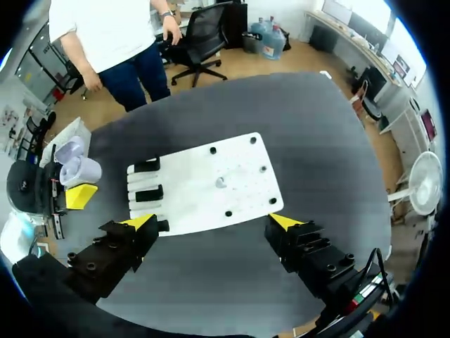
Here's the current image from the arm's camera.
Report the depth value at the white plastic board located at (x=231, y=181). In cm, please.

That's 26.8 cm.

